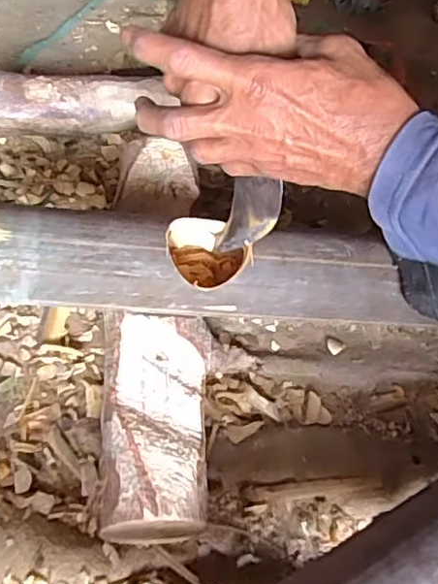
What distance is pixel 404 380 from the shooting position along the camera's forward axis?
1.688ft

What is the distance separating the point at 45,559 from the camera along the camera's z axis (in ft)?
1.319

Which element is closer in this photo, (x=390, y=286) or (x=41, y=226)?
(x=41, y=226)

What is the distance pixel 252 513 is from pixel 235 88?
0.994 feet

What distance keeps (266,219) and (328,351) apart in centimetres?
15.9

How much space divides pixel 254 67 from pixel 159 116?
69 millimetres

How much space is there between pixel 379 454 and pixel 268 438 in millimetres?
85

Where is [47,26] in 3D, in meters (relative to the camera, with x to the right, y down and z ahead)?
(-0.219, -0.339, 0.637)

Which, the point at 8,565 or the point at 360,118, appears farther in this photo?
the point at 8,565

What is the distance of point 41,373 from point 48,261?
4.86 inches

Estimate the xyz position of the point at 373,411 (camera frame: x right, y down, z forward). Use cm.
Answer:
(12.0, 8.8, 50.2)

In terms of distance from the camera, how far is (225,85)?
1.027 feet

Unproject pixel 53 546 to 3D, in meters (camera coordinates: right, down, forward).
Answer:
(-0.113, 0.163, 0.406)

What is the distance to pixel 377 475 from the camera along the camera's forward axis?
469 mm

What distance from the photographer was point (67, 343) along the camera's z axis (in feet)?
1.538

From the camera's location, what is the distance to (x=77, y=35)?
0.631m

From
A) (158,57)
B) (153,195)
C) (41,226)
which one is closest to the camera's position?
(158,57)

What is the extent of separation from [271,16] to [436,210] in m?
0.148

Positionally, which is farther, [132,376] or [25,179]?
[25,179]

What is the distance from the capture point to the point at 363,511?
0.463m

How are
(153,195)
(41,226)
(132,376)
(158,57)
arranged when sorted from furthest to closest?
(153,195), (132,376), (41,226), (158,57)

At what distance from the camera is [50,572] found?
1.317ft

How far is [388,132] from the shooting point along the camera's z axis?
0.306m
